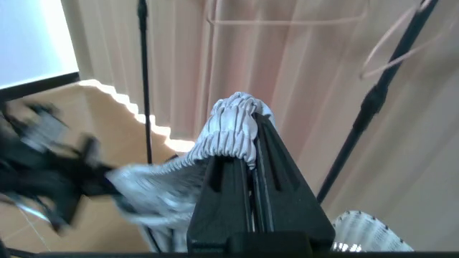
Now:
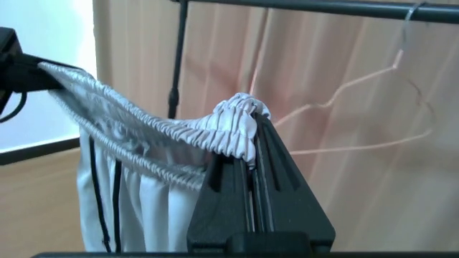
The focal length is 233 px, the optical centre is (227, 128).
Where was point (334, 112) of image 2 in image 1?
[295, 12]
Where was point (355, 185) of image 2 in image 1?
[314, 82]
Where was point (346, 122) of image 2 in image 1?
[305, 21]
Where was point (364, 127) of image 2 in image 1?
[321, 24]
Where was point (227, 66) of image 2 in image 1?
out of view
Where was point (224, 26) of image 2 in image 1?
out of view
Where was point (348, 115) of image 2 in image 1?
[307, 13]
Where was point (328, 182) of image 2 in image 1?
[291, 83]
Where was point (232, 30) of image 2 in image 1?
out of view
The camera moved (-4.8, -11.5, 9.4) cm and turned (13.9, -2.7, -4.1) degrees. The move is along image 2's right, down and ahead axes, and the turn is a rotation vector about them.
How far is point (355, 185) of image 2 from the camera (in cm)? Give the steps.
Match in image 1: (314, 82)
Lens distortion: small
With the camera's turn undone = (314, 82) rotated by (-13.9, 2.7, 4.1) degrees = (326, 145)
Shift in y = 145 - 185 = -40 px
Pixels from centre = 145 - 128 = 17 px
Depth = (focal length * move down - pixels from centre * move ahead) / shift = (233 * (-11.5) - 17 * 9.4) / (-40) = (-2679.5 - 159.8) / (-40) = -2839.3 / (-40) = 71.0 cm
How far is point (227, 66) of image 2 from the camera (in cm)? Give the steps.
Match in image 1: out of view, so can't triangulate
Estimated depth ~ 81.1 cm
